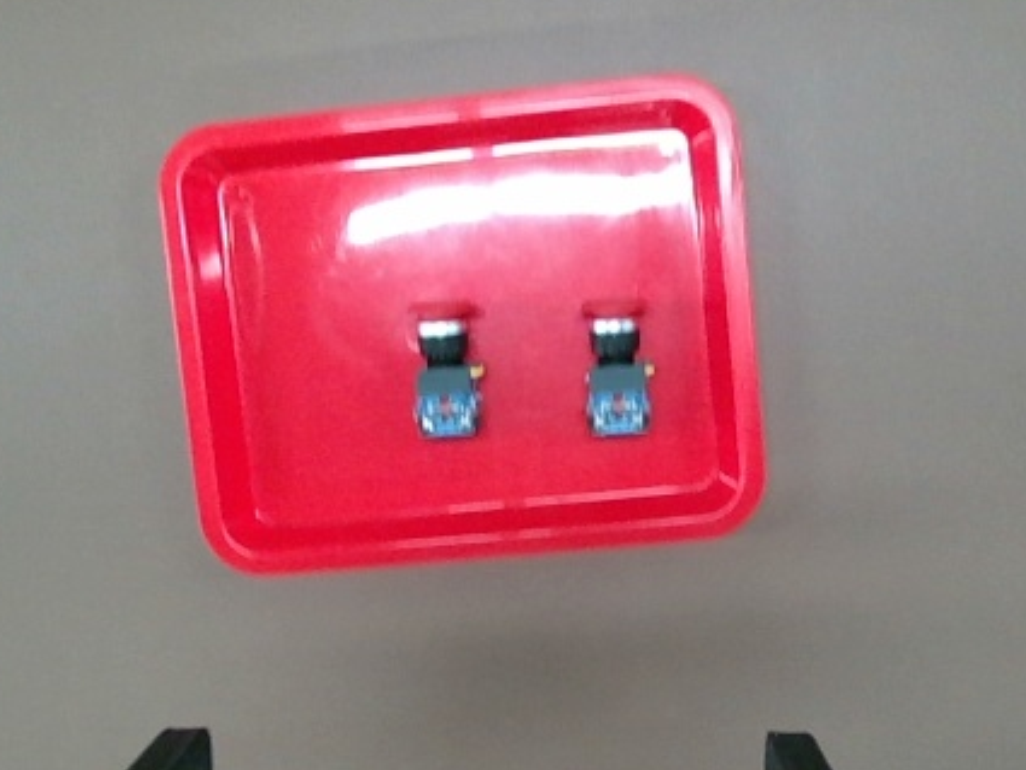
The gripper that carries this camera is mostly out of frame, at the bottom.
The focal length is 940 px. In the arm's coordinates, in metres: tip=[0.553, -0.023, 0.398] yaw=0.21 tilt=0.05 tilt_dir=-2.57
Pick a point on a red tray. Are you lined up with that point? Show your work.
Red tray: at (525, 208)
Going straight down, the gripper lands at: (567, 431)
Error right in the picture ≈ -0.023 m
Error up in the picture ≈ 0.133 m
Picture right, in the arm's axes = (cos(yaw), sin(yaw)) = (cos(0.21), sin(0.21)) = (0.978, 0.208)
Picture up, in the arm's axes = (-sin(yaw), cos(yaw)) = (-0.208, 0.978)
Move = error right * picture right + error up * picture up = -0.023 * (0.978, 0.208) + 0.133 * (-0.208, 0.978) = (-0.050, 0.125) m
Target = tip + move = (0.553, -0.023) + (-0.050, 0.125) = (0.503, 0.102) m
Length of the move = sqrt((-0.050)^2 + 0.125^2) = 0.135 m
Lined up (within 0.02 m)? 0.135 >= 0.02, so no
